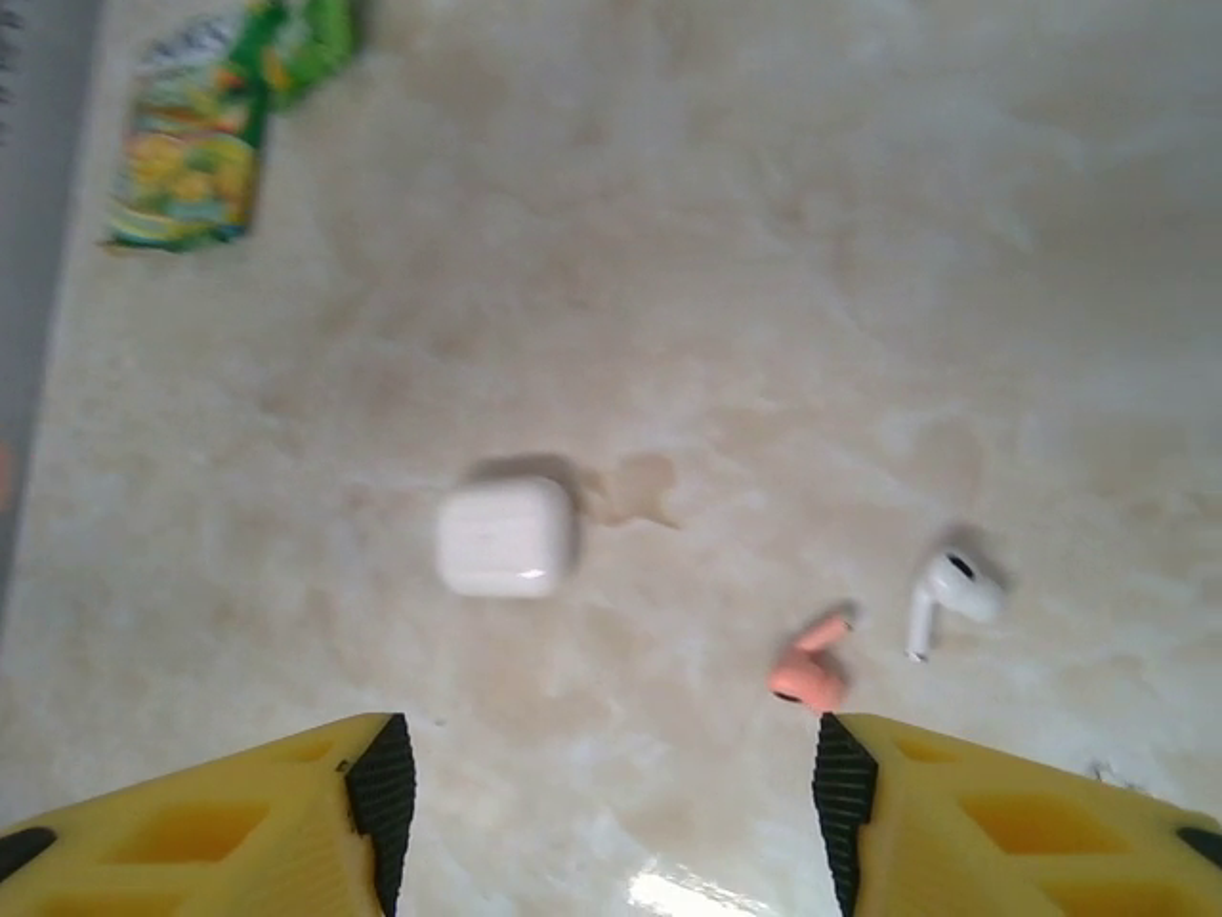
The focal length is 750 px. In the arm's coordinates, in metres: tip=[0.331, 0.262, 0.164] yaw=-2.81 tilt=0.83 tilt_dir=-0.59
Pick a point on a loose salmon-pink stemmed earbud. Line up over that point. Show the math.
Loose salmon-pink stemmed earbud: at (812, 669)
Going straight down, the gripper lands at: (898, 662)
Error right in the picture ≈ -0.022 m
Error up in the picture ≈ -0.002 m
Picture right, in the arm's axes = (cos(yaw), sin(yaw)) = (cos(-2.81), sin(-2.81)) = (-0.946, -0.326)
Picture up, in the arm's axes = (-sin(yaw), cos(yaw)) = (0.326, -0.946)
Move = error right · picture right + error up · picture up = -0.022 · (-0.946, -0.326) + (-0.002) · (0.326, -0.946) = (0.020, 0.009) m
New position = tip + move = (0.331, 0.262) + (0.020, 0.009) = (0.351, 0.271) m
Distance to move = √(0.020² + 0.009²) = 0.022 m
Lined up already (within 0.02 m)? 0.022 ≥ 0.02, so no
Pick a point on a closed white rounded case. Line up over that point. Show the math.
Closed white rounded case: at (506, 537)
Going straight down, the gripper lands at: (898, 662)
Error right in the picture ≈ -0.129 m
Error up in the picture ≈ 0.041 m
Picture right, in the arm's axes = (cos(yaw), sin(yaw)) = (cos(-2.81), sin(-2.81)) = (-0.946, -0.326)
Picture up, in the arm's axes = (-sin(yaw), cos(yaw)) = (0.326, -0.946)
Move = error right · picture right + error up · picture up = -0.129 · (-0.946, -0.326) + 0.041 · (0.326, -0.946) = (0.135, 0.003) m
New position = tip + move = (0.331, 0.262) + (0.135, 0.003) = (0.466, 0.265) m
Distance to move = √(0.135² + 0.003²) = 0.135 m
Lined up already (within 0.02 m)? 0.135 ≥ 0.02, so no
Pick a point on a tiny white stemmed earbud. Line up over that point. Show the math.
Tiny white stemmed earbud: at (951, 593)
Going straight down, the gripper lands at: (898, 662)
Error right in the picture ≈ 0.017 m
Error up in the picture ≈ 0.019 m
Picture right, in the arm's axes = (cos(yaw), sin(yaw)) = (cos(-2.81), sin(-2.81)) = (-0.946, -0.326)
Picture up, in the arm's axes = (-sin(yaw), cos(yaw)) = (0.326, -0.946)
Move = error right · picture right + error up · picture up = 0.017 · (-0.946, -0.326) + 0.019 · (0.326, -0.946) = (-0.010, -0.024) m
New position = tip + move = (0.331, 0.262) + (-0.010, -0.024) = (0.321, 0.238) m
Distance to move = √((-0.010)² + (-0.024)²) = 0.026 m
Lined up already (within 0.02 m)? 0.026 ≥ 0.02, so no
